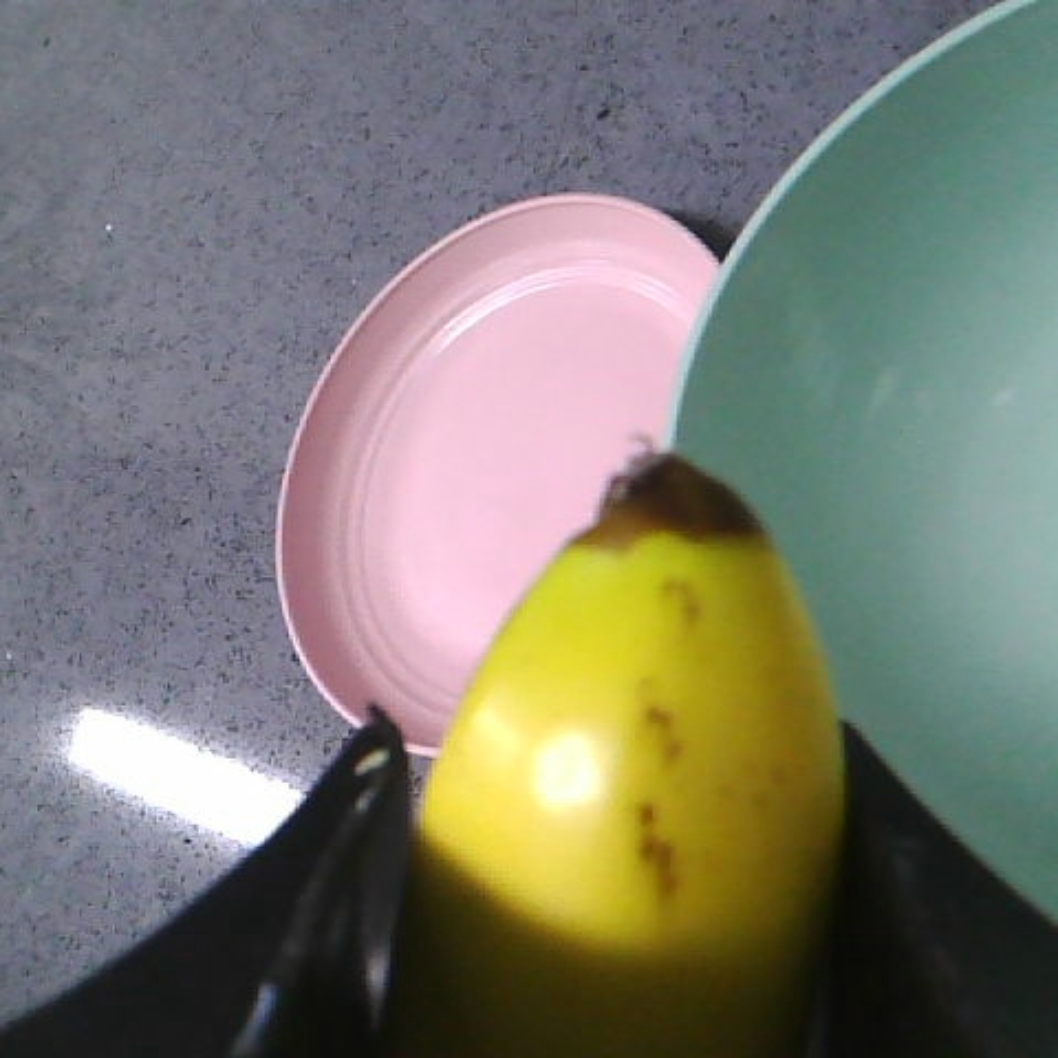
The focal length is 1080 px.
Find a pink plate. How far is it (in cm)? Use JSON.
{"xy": [477, 408], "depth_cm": 40.5}
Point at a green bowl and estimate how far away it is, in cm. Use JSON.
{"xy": [986, 375], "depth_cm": 27.8}
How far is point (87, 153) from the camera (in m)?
0.655
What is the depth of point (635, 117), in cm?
41.5
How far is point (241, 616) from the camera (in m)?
0.441
